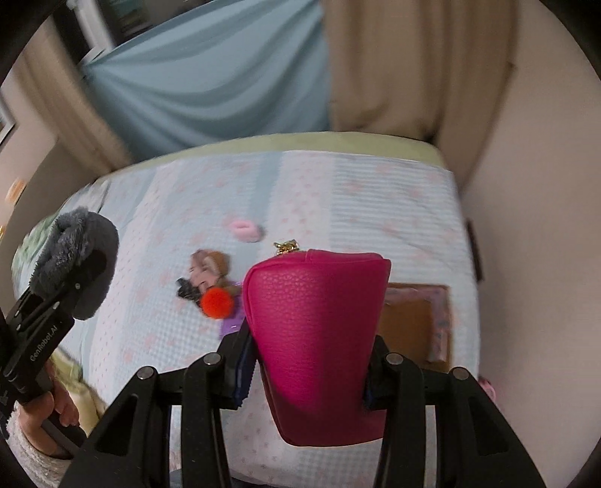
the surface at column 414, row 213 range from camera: 559 mm
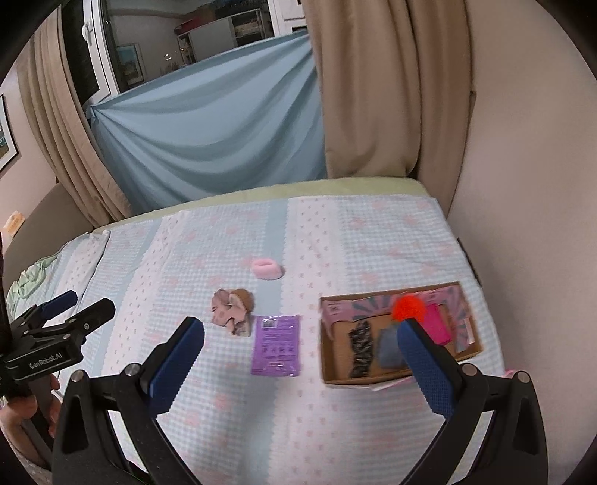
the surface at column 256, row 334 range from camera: 525 mm
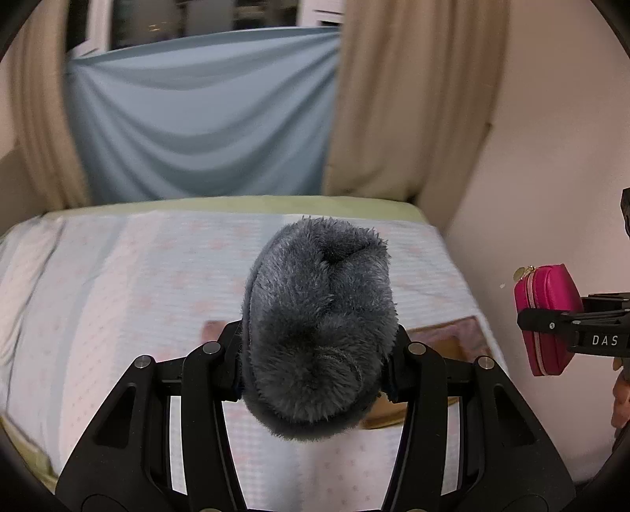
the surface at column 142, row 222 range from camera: 774 mm
